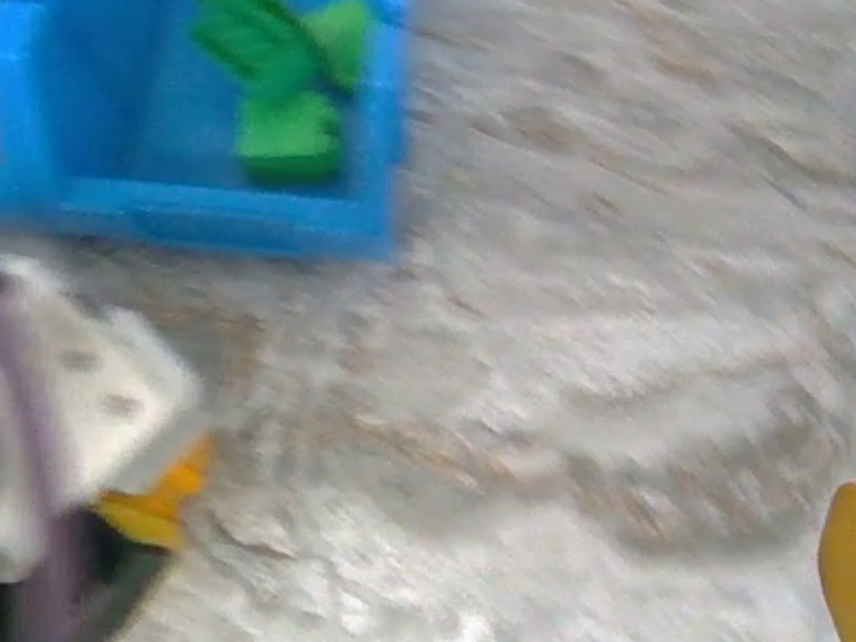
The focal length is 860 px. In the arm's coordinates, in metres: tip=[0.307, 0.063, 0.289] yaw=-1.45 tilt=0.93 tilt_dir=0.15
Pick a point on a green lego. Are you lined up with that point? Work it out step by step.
Green lego: at (287, 140)
Spot straight below the gripper: (438, 625)
Error right in the image ≈ -0.059 m
Error up in the image ≈ 0.199 m
Image right, in the arm's axes = (cos(yaw), sin(yaw)) = (cos(-1.45), sin(-1.45)) = (0.121, -0.993)
Image up, in the arm's axes = (-sin(yaw), cos(yaw)) = (0.993, 0.121)
Move = error right × image right + error up × image up = -0.059 × (0.121, -0.993) + 0.199 × (0.993, 0.121) = (0.190, 0.083) m
Goal = tip + move = (0.307, 0.063) + (0.190, 0.083) = (0.497, 0.146) m
Length of the move = √(0.190² + 0.083²) = 0.207 m
Lined up (within 0.02 m)? 0.207 ≥ 0.02, so no
